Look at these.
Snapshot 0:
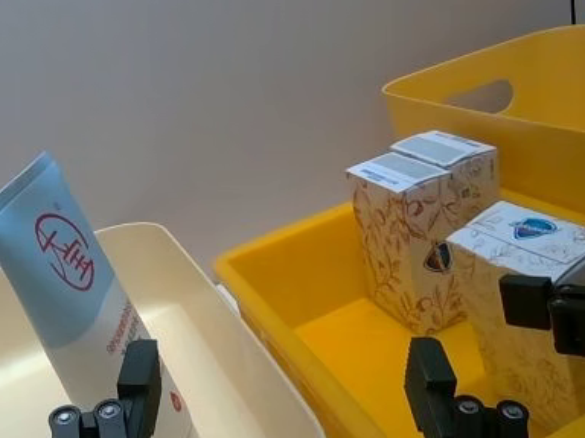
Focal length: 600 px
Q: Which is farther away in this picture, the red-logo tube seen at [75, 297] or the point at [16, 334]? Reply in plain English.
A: The point at [16, 334] sits farther back.
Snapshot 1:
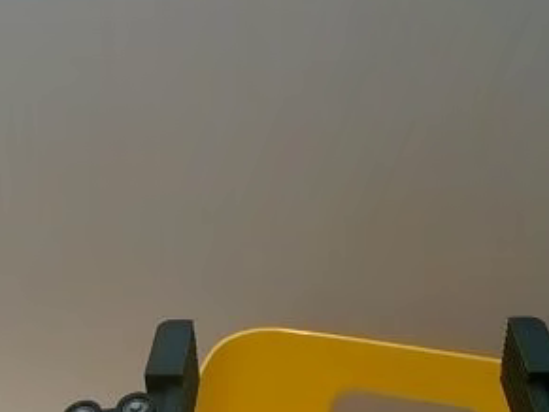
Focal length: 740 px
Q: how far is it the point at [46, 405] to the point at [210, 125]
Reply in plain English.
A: The distance is about 0.208 m.
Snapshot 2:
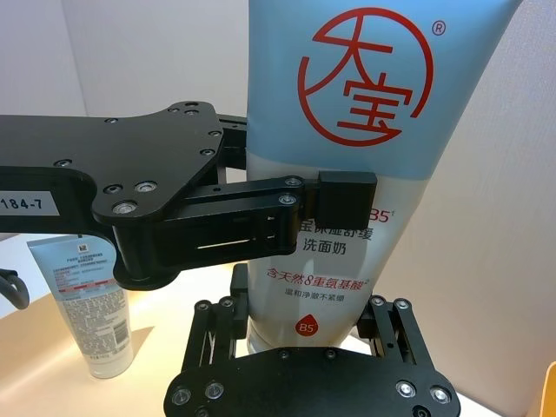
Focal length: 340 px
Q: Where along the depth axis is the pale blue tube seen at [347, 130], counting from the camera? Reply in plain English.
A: It's 0.107 m away.
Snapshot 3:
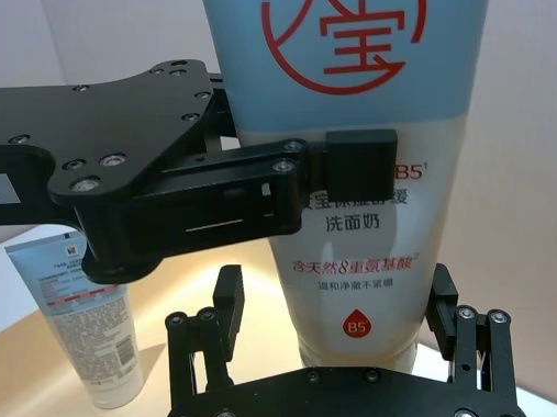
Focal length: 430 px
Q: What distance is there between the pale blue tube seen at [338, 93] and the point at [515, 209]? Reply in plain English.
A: Around 0.271 m, point to point.
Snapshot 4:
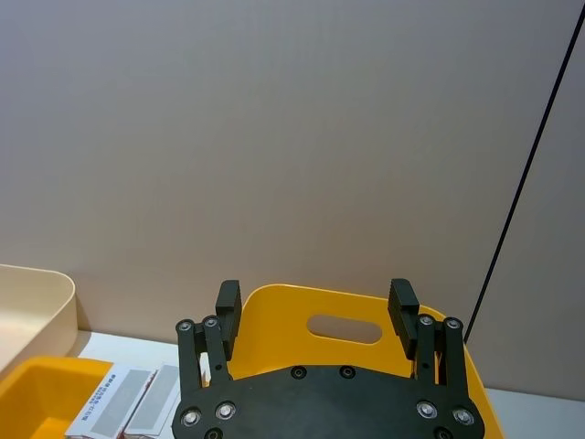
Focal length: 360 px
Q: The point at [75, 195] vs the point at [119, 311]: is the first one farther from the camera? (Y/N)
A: N
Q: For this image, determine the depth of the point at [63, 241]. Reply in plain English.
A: Around 0.407 m.
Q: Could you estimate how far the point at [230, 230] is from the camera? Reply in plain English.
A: The point at [230, 230] sits about 0.375 m away.
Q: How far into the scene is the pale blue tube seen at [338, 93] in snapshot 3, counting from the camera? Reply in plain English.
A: Around 0.102 m.
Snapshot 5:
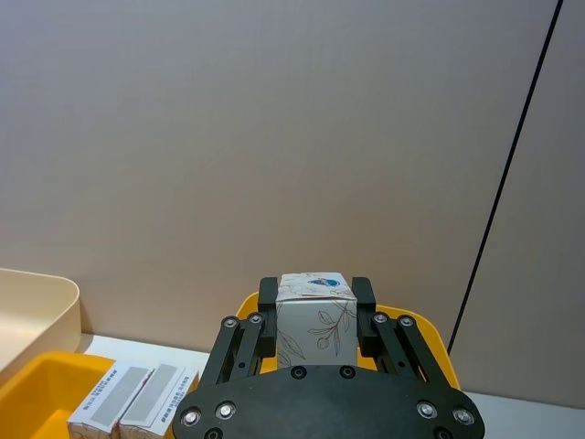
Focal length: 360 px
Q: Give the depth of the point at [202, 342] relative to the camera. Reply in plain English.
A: 0.465 m from the camera.
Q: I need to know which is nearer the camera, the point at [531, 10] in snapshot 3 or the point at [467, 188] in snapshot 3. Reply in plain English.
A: Going with the point at [531, 10] in snapshot 3.
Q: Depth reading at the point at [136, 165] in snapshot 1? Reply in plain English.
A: The depth is 0.367 m.
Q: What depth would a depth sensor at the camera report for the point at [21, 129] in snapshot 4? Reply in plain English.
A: About 0.356 m.
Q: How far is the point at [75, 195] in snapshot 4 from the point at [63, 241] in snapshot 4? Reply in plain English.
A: 0.066 m
